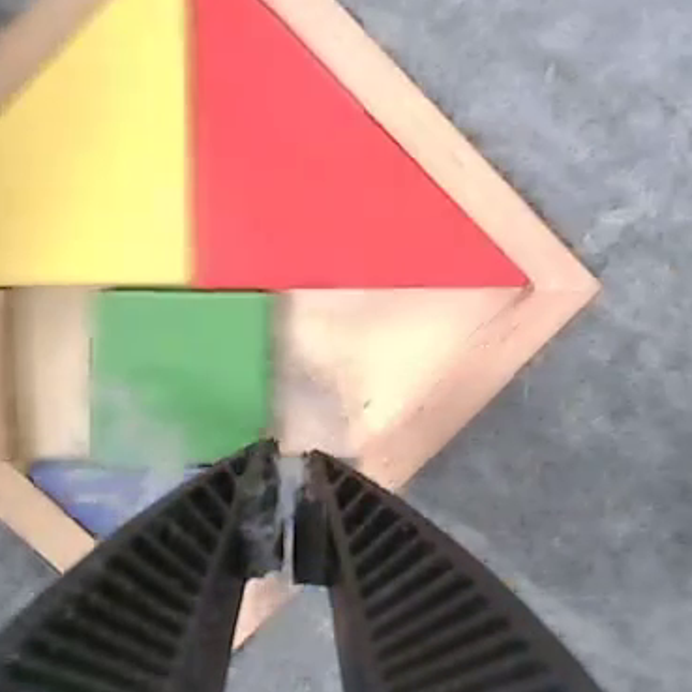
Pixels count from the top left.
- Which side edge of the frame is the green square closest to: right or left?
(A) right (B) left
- B
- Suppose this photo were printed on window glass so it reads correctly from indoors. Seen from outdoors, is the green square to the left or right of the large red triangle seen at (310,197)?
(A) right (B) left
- A
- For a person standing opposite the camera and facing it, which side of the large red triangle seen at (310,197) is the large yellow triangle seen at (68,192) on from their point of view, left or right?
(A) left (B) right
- B
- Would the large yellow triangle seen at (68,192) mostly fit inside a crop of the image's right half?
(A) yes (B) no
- B
